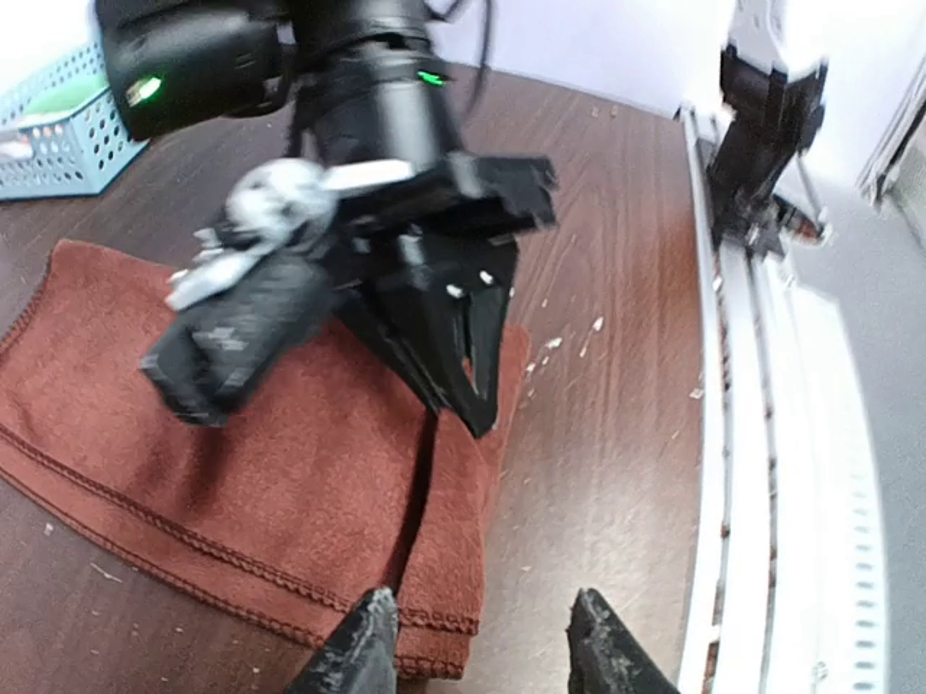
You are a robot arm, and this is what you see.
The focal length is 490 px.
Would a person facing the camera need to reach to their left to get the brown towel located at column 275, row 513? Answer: No.
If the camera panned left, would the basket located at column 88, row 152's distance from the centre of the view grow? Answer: No.
